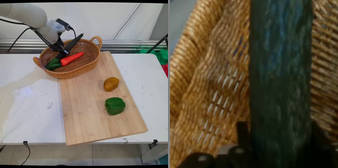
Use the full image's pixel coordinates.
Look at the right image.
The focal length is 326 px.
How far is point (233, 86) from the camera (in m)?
0.226
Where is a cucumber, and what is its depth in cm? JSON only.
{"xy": [281, 51], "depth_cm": 14.0}
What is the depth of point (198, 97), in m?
0.211
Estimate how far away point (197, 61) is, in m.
0.201
